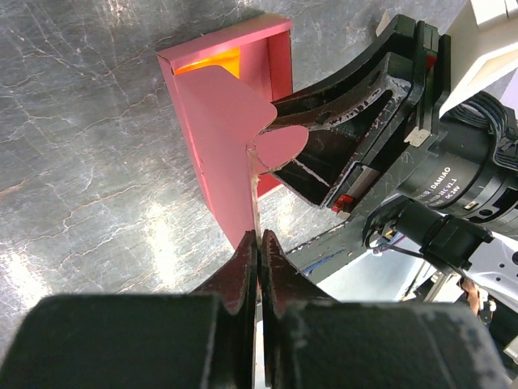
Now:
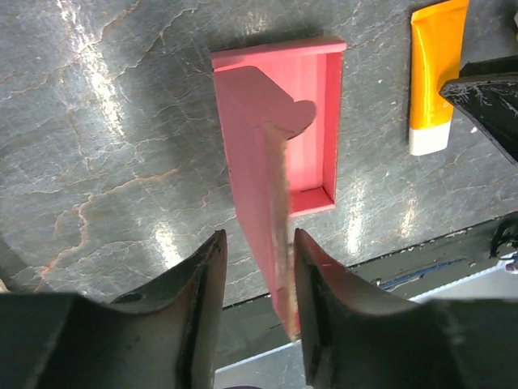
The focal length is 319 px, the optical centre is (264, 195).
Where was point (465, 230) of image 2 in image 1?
[343, 224]
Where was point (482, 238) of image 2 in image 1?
[356, 229]
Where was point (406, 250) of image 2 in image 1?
[296, 249]
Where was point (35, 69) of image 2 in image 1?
out of view
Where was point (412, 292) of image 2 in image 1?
hidden
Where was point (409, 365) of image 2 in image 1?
on the gripper
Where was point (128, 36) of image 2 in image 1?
out of view
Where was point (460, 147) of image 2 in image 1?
hidden
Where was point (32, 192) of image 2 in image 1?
out of view
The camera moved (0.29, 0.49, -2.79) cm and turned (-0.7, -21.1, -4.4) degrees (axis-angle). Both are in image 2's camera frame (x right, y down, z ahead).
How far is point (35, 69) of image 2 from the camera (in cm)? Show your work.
In image 1: out of view, so can't triangulate
Depth ≈ 17.5 cm
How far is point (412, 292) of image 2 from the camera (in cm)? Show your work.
In image 1: hidden, so can't triangulate
Depth ≈ 45.6 cm
